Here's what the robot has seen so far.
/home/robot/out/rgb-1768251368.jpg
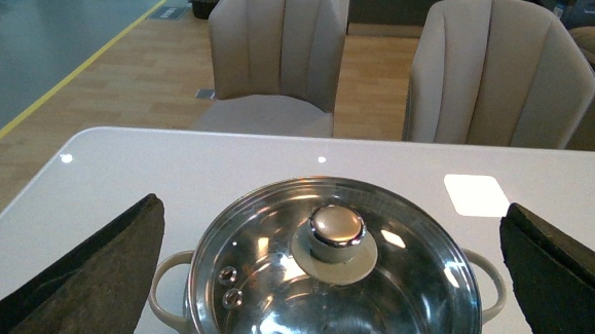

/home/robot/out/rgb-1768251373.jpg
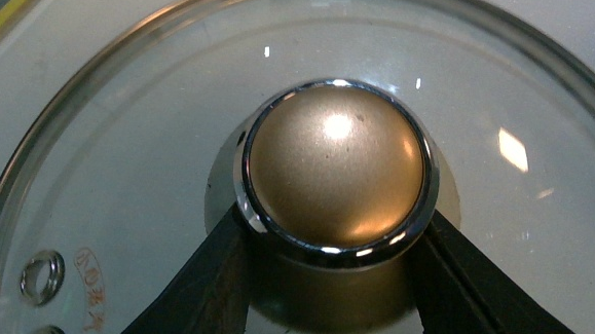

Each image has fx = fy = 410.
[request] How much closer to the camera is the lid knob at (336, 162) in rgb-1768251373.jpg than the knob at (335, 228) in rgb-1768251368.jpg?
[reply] 0.226 metres.
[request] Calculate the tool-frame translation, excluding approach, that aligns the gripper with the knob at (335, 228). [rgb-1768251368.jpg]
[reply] 0.023 metres right, 0.153 metres down.
